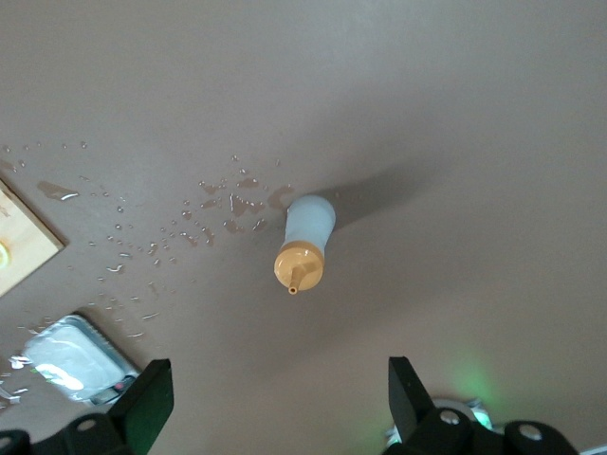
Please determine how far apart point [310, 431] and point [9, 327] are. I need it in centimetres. 61.5cm
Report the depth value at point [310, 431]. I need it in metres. 0.721m
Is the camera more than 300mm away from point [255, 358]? Yes
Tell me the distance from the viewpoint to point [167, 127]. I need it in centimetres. 51.3cm
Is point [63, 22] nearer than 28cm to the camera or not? No
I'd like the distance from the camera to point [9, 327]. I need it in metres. 0.697m
